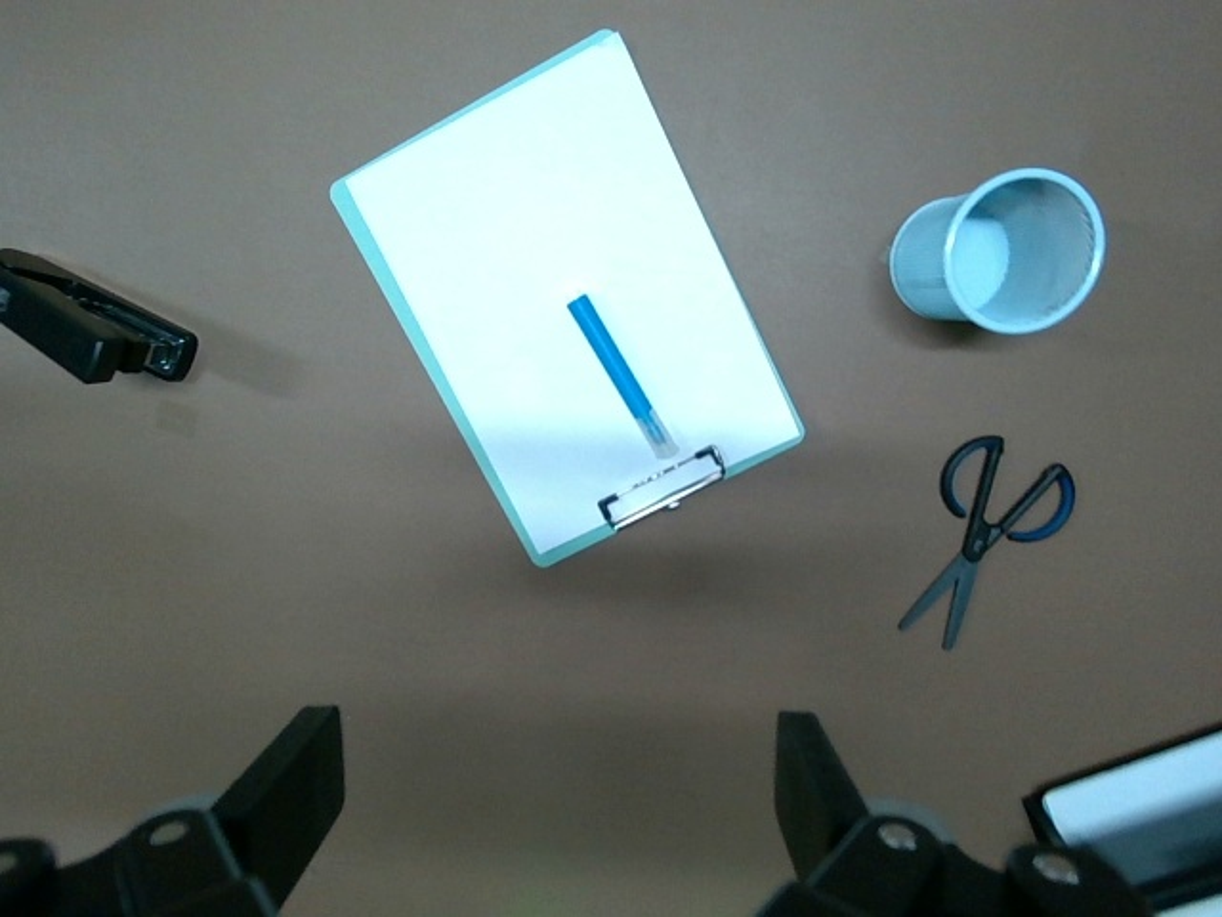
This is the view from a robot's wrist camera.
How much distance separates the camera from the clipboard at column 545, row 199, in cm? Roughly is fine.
50
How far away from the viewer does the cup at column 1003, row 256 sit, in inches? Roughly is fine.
19
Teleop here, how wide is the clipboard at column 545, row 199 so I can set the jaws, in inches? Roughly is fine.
9
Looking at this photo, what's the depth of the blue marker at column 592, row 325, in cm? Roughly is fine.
51
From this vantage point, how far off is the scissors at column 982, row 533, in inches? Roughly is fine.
21
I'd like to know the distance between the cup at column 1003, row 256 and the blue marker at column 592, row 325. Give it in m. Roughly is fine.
0.28
